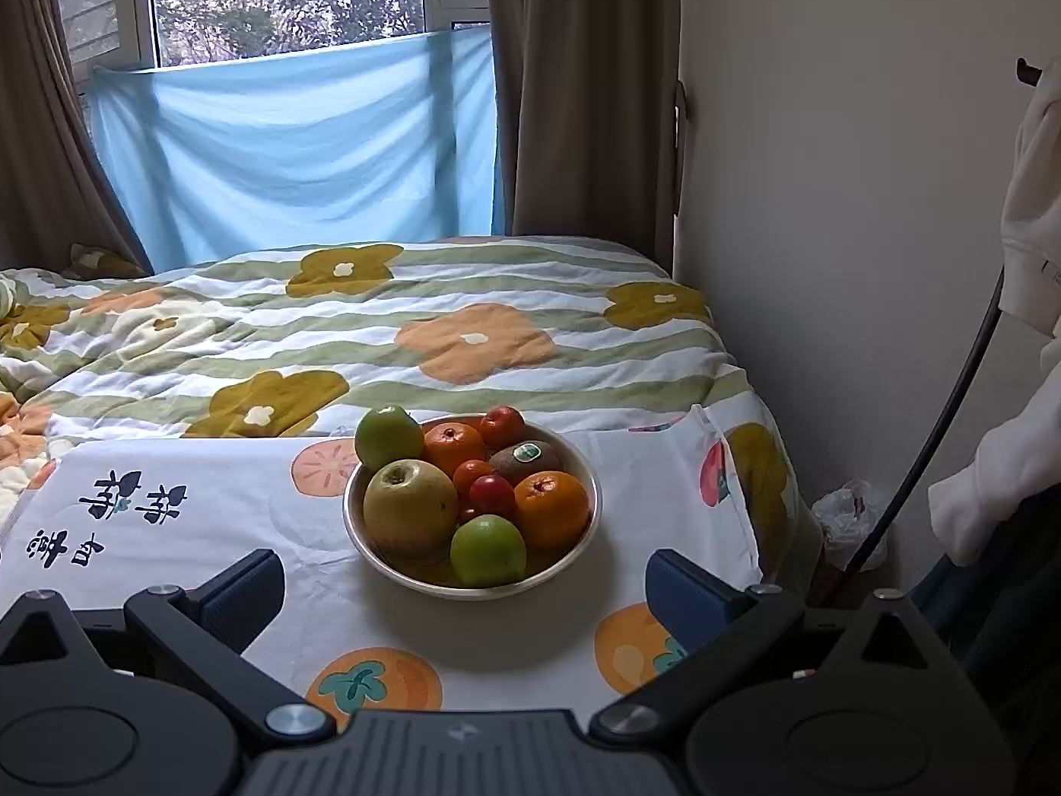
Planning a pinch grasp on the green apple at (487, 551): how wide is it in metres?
Around 0.052 meters
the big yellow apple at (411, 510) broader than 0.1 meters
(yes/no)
No
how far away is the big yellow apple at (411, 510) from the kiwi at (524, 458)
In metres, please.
Around 0.108 meters
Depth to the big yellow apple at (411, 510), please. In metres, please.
Around 0.397 meters
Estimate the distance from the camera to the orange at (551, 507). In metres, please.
Around 0.399 meters
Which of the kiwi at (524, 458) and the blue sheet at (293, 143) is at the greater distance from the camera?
The blue sheet
